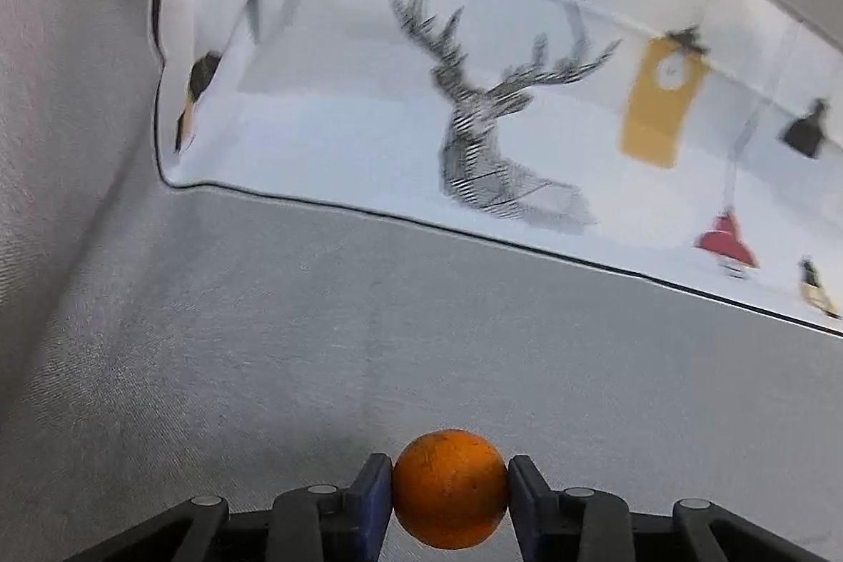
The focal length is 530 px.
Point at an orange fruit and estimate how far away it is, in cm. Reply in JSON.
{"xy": [451, 479], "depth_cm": 12.9}
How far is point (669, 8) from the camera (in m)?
0.35
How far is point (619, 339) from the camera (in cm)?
34.2
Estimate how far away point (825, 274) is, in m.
0.50
